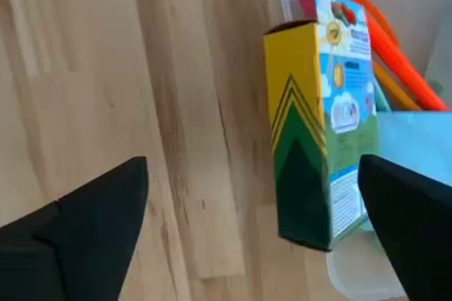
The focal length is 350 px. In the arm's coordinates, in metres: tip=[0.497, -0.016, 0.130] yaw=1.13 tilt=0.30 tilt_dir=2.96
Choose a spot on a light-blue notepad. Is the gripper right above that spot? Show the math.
Light-blue notepad: at (437, 148)
Where the gripper would land: (255, 124)
Offset right in the image: about 0.107 m
Offset up in the image: about -0.009 m
Image right, in the arm's axes = (cos(yaw), sin(yaw)) = (cos(1.13), sin(1.13)) = (0.427, 0.904)
Image up, in the arm's axes = (-sin(yaw), cos(yaw)) = (-0.904, 0.427)
Move = offset right * image right + offset up * image up = 0.107 * (0.427, 0.904) + (-0.009) * (-0.904, 0.427) = (0.054, 0.093) m
New position = tip + move = (0.497, -0.016) + (0.054, 0.093) = (0.551, 0.077) m
Length of the move = sqrt(0.054^2 + 0.093^2) = 0.108 m
Lined up (within 0.02 m)? 0.108 >= 0.02, so no
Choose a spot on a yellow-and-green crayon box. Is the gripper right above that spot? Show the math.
Yellow-and-green crayon box: at (315, 131)
Where the gripper would land: (255, 124)
Offset right in the image: about 0.026 m
Offset up in the image: about 0.007 m (measured in the arm's xy plane; from this camera angle, the point appears below the landing spot)
Image right, in the arm's axes = (cos(yaw), sin(yaw)) = (cos(1.13), sin(1.13)) = (0.427, 0.904)
Image up, in the arm's axes = (-sin(yaw), cos(yaw)) = (-0.904, 0.427)
Move = offset right * image right + offset up * image up = 0.026 * (0.427, 0.904) + 0.007 * (-0.904, 0.427) = (0.005, 0.026) m
New position = tip + move = (0.497, -0.016) + (0.005, 0.026) = (0.502, 0.010) m
Length of the move = sqrt(0.005^2 + 0.026^2) = 0.026 m
Lined up (within 0.02 m)? 0.026 >= 0.02, so no
